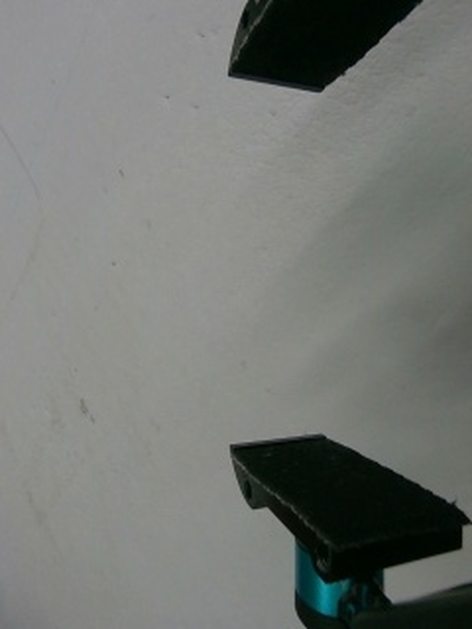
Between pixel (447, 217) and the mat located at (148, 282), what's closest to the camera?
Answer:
Pixel (447, 217)
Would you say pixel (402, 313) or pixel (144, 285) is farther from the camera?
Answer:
Pixel (144, 285)
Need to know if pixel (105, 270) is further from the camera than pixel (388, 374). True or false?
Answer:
True
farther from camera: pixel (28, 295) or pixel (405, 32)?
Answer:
Pixel (28, 295)
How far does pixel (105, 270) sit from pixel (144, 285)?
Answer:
1.3 in
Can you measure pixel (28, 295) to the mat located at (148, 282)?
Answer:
4.5 in
